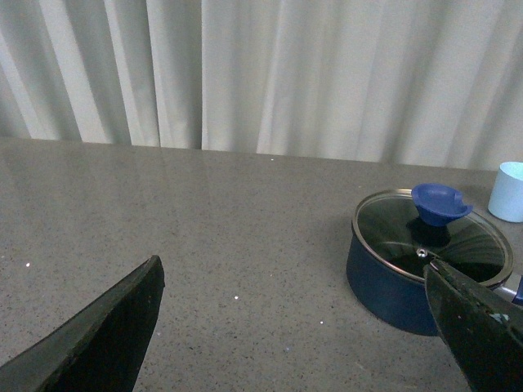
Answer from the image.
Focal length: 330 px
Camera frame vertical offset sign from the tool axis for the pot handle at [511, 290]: Down.
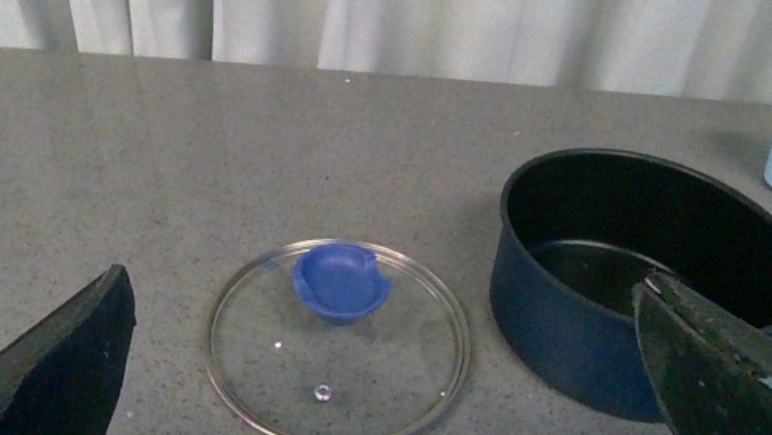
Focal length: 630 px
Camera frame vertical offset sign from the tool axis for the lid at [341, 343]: Down.
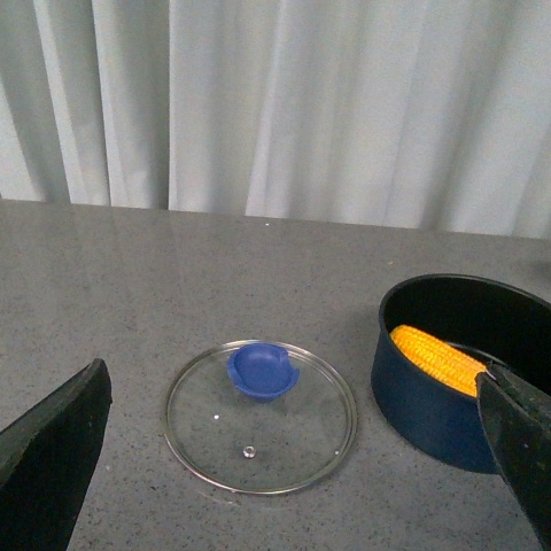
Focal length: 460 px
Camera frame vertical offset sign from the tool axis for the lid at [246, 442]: Down.
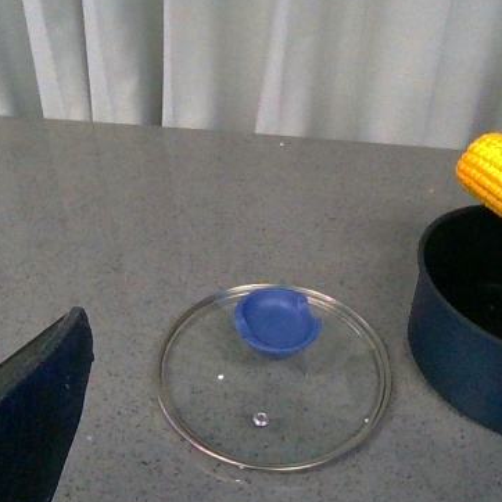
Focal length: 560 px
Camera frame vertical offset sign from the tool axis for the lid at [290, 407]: Down.
